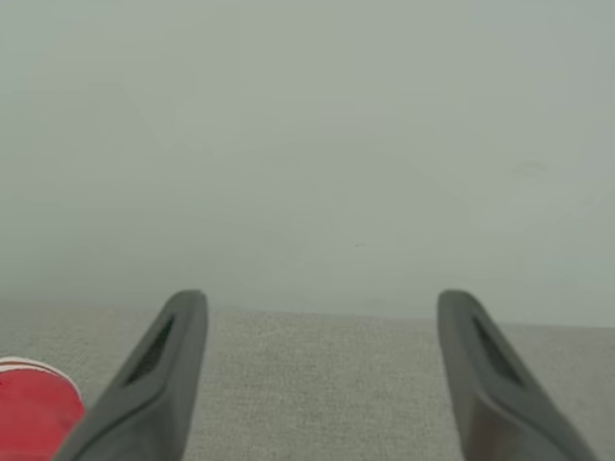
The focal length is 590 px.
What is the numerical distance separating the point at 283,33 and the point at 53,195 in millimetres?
289

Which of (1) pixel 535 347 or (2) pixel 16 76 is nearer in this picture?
(1) pixel 535 347

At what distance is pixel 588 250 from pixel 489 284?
0.330 feet

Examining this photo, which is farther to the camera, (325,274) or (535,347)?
(325,274)

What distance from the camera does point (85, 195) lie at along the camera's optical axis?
606 mm

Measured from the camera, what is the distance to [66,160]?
1.948 feet

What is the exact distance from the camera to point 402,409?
0.31 metres

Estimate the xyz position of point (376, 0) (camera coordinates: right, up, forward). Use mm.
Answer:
(59, 197, 517)

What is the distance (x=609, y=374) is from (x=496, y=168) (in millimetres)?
251

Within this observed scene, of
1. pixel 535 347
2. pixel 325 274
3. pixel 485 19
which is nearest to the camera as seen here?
pixel 535 347

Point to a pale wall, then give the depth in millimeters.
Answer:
(318, 66), 540 millimeters

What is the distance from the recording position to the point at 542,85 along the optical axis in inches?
20.74

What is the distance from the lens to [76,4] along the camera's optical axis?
541mm

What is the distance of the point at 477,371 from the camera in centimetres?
8.5

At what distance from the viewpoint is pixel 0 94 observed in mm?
577

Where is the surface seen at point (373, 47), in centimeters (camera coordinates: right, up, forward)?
(5.9, 16.2, 53.0)

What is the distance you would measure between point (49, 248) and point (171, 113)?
208 mm

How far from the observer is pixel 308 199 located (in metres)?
0.58
